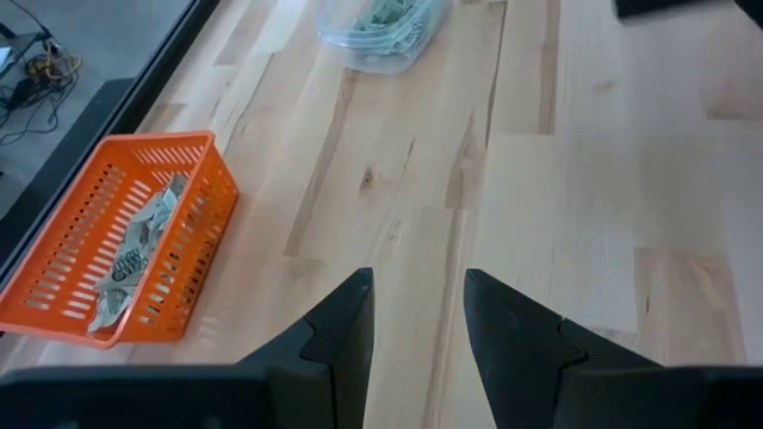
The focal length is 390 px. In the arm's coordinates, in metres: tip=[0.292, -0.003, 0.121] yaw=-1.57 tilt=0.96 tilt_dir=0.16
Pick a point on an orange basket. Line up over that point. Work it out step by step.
Orange basket: pixel (49, 298)
Going straight down, the gripper lands at: (452, 375)
Offset right in the image ≈ -0.271 m
Offset up in the image ≈ 0.056 m
Image right, in the arm's axes = (cos(yaw), sin(yaw)) = (cos(-1.57), sin(-1.57)) = (0.001, -1.000)
Image up, in the arm's axes = (-sin(yaw), cos(yaw)) = (1.000, 0.001)
Move = offset right × image right + offset up × image up = -0.271 × (0.001, -1.000) + 0.056 × (1.000, 0.001) = (0.056, 0.271) m
Target = tip + move = (0.292, -0.003) + (0.056, 0.271) = (0.348, 0.268) m
Distance to move = √(0.056² + 0.271²) = 0.277 m
Lined up before the move (within 0.02 m)? 0.277 ≥ 0.02, so no
